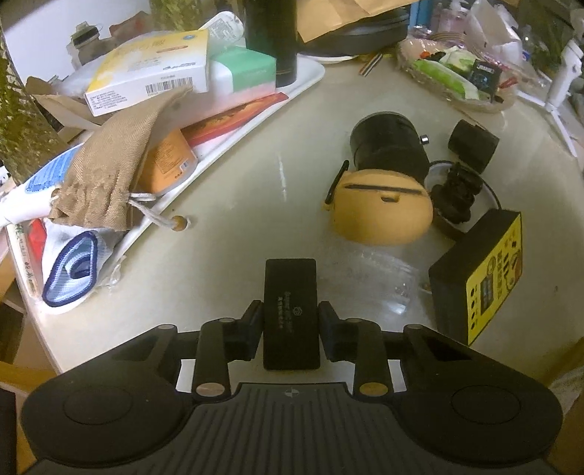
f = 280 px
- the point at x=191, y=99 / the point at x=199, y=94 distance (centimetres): 0.8
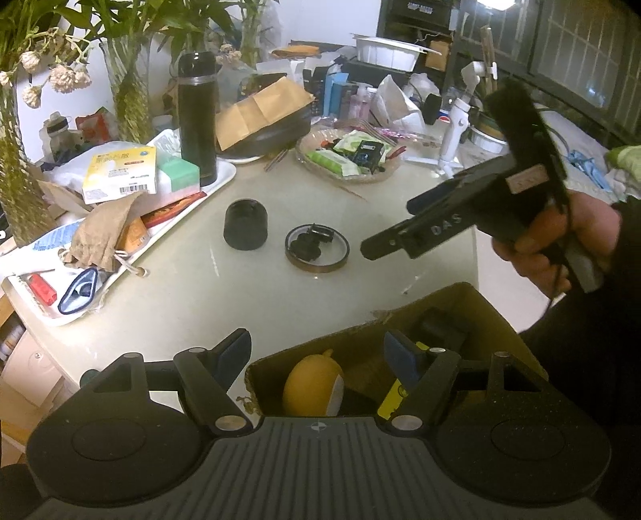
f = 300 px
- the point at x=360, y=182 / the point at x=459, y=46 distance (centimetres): 116.6
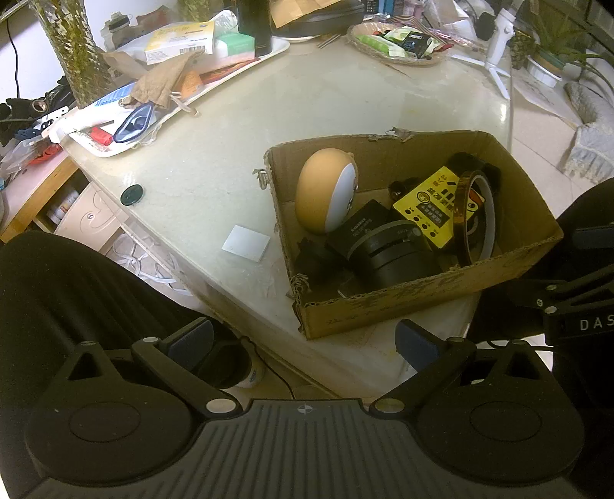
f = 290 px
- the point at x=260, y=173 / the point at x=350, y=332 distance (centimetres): 14.0
